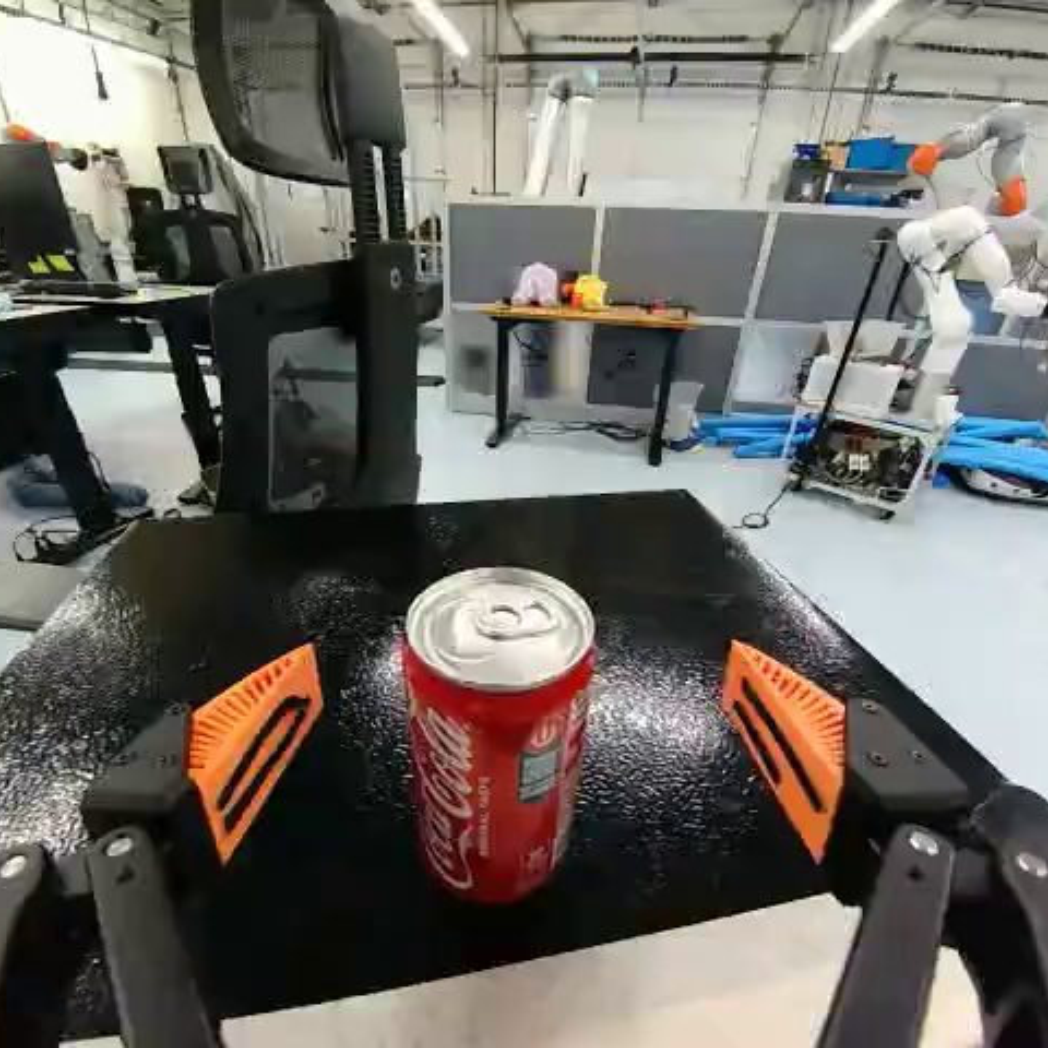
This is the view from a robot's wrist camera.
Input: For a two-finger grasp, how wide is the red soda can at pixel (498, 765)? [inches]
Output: Somewhere near 2.0in.
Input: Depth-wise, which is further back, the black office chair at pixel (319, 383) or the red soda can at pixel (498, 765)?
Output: The black office chair is farther.
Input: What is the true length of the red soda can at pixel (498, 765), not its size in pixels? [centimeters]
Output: Approximately 11.5cm.
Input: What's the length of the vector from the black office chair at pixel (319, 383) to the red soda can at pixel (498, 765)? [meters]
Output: Approximately 0.528m.
